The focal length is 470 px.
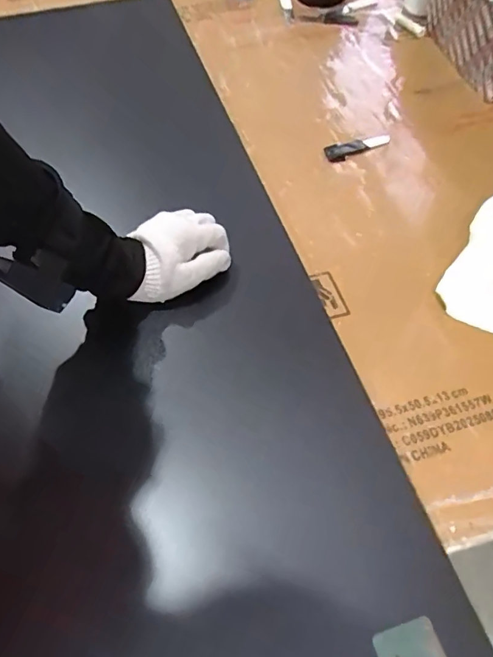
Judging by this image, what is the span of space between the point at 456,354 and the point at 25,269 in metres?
0.419

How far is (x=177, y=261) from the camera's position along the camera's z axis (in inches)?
18.94

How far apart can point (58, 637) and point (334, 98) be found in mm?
712

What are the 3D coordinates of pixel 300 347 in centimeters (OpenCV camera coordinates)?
(5.7, 2.1, 49.5)

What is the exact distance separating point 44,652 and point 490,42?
0.807 metres

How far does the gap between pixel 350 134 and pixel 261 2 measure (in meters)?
0.312

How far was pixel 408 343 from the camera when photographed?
51.1 cm

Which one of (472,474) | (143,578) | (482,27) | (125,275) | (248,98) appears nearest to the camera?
(143,578)

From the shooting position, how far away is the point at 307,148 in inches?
25.81

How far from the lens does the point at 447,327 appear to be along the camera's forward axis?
0.497 m

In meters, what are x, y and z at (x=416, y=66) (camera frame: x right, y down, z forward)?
(0.250, -0.383, 0.727)

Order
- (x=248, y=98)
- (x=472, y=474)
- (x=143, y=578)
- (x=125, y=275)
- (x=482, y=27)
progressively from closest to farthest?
(x=143, y=578) → (x=472, y=474) → (x=125, y=275) → (x=482, y=27) → (x=248, y=98)

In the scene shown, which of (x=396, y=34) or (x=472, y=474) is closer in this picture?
(x=472, y=474)

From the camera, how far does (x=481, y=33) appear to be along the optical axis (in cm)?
62.3

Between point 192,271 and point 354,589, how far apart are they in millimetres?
335

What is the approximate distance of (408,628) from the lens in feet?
1.066

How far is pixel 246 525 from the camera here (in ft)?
1.483

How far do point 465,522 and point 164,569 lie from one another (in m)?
0.271

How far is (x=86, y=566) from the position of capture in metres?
0.378

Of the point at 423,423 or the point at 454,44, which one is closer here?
the point at 423,423

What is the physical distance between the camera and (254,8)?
789 mm

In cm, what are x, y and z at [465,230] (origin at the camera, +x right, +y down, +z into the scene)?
(24.3, -10.7, 53.3)

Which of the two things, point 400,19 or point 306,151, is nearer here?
point 306,151
